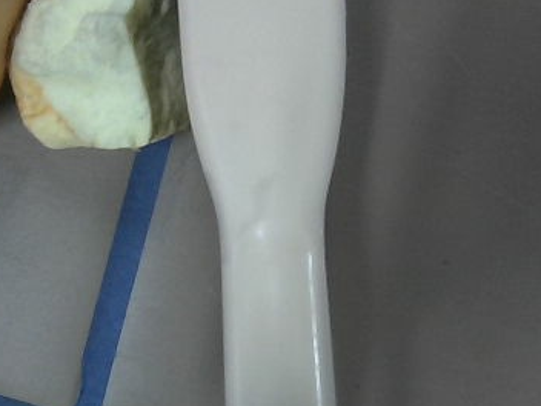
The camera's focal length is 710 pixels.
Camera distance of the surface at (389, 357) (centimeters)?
23.9
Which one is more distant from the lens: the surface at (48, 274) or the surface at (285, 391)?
surface at (48, 274)
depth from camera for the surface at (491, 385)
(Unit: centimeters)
24.3
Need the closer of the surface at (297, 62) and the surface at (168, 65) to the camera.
surface at (297, 62)
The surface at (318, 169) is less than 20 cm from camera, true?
yep
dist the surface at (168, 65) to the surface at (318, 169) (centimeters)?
7.6
